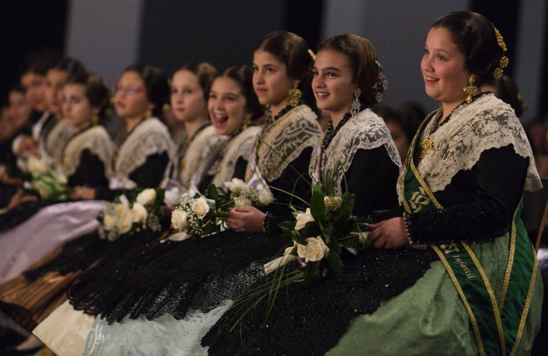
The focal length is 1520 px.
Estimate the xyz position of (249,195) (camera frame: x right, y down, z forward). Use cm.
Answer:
(-11, 8, 678)

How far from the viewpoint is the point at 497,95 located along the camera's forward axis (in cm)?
700

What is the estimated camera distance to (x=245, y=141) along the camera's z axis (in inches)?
316

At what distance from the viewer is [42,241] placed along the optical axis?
923cm

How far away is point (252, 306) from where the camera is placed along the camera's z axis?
203 inches

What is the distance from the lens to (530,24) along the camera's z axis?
12195mm

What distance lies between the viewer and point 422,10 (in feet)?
27.6

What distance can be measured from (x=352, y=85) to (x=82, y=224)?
3522mm

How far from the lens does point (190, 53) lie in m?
13.7

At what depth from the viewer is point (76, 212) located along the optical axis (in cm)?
940

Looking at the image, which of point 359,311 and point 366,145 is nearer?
point 359,311

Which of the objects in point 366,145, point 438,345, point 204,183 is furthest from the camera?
point 204,183

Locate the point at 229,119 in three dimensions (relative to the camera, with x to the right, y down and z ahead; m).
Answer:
(-0.24, -0.32, 8.24)

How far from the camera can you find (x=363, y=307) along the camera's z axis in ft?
15.4

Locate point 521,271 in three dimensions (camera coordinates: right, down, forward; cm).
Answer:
(82, 31, 503)

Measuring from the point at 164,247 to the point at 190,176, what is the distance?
6.18 ft

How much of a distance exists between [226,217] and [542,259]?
1.42 metres

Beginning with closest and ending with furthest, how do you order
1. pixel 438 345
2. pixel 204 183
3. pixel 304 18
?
pixel 438 345 < pixel 204 183 < pixel 304 18

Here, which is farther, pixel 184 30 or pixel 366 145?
pixel 184 30

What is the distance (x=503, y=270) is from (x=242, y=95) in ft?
11.4

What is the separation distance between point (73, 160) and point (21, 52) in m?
6.46

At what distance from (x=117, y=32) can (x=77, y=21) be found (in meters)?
0.96

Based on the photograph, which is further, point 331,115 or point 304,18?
point 304,18
